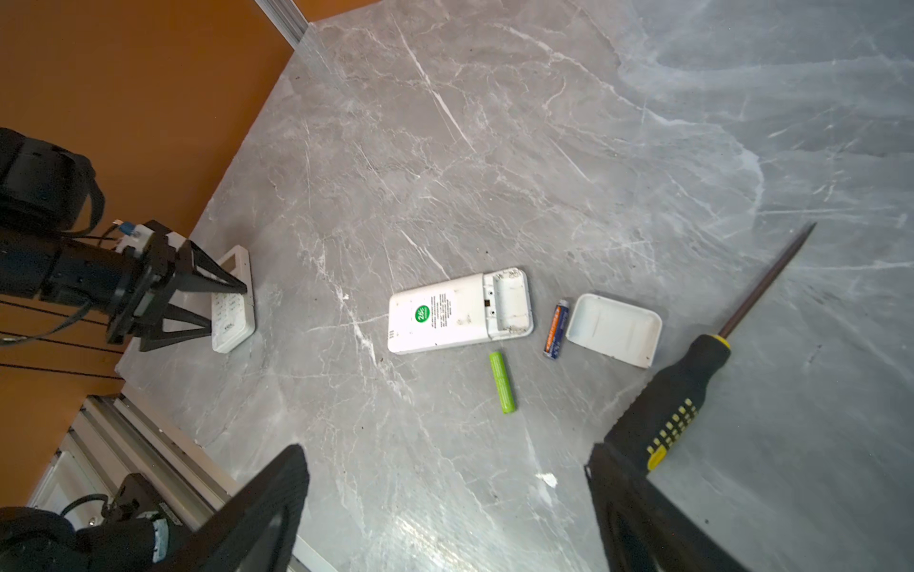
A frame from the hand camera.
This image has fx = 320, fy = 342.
**From the camera's view, which way would the green battery located at [500, 372] have to be slid to move it toward the gripper, right or left?**
left

**When the screwdriver located at [652, 423] is pulled away from the green battery located at [500, 372], which side of the screwdriver located at [652, 423] goes first, left or right?**
right

